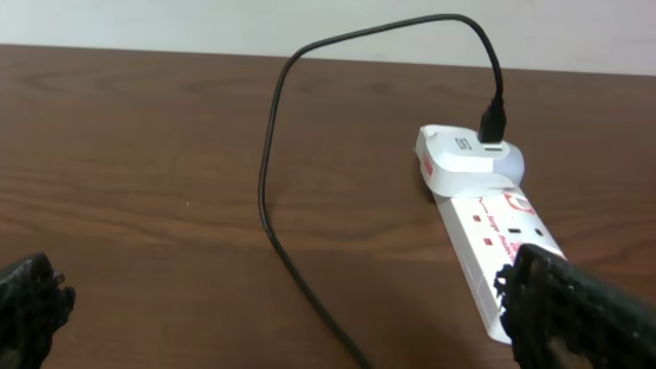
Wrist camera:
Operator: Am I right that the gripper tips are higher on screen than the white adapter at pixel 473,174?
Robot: No.
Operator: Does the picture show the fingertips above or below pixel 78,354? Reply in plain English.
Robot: In the picture, the fingertips are above pixel 78,354.
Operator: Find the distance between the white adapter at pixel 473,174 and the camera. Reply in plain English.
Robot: The white adapter at pixel 473,174 sits 324 mm from the camera.
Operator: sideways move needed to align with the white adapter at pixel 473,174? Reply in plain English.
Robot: To line the gripper up with the white adapter at pixel 473,174, it needs to move 143 mm right.
